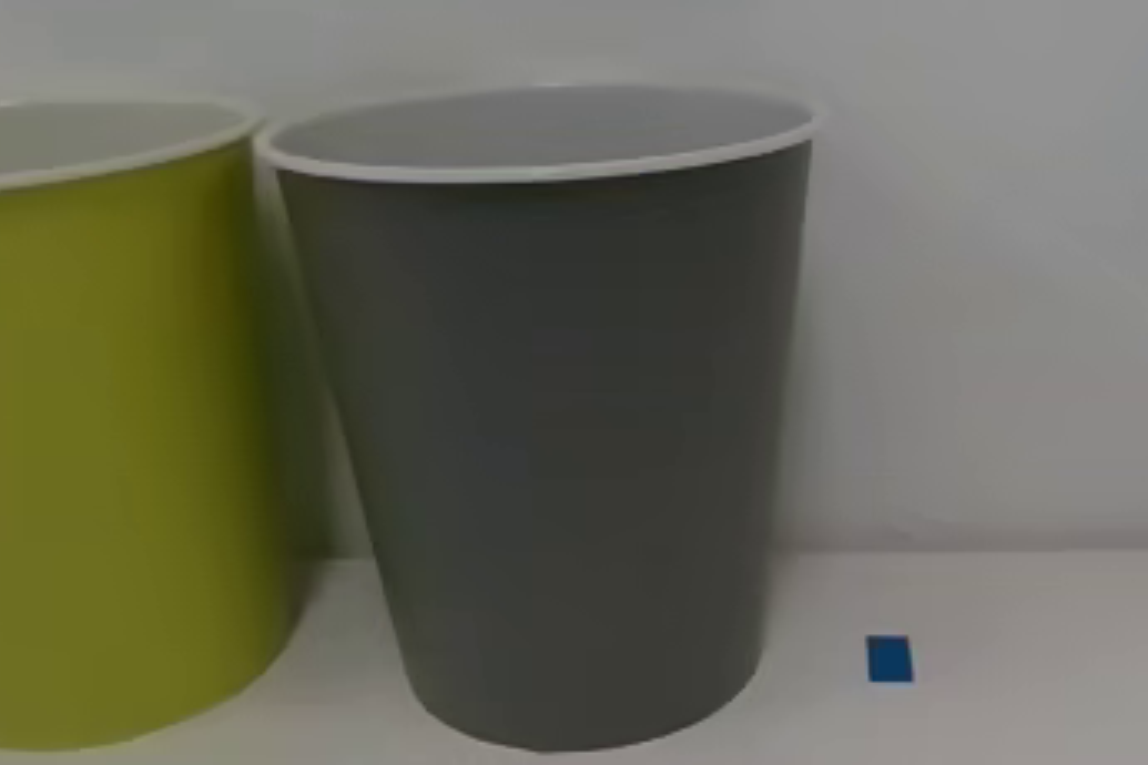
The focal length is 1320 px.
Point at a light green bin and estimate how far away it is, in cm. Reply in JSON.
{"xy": [84, 480], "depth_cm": 52.2}
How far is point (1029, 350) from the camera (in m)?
0.600
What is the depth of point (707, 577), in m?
0.509
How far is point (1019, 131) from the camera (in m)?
0.552
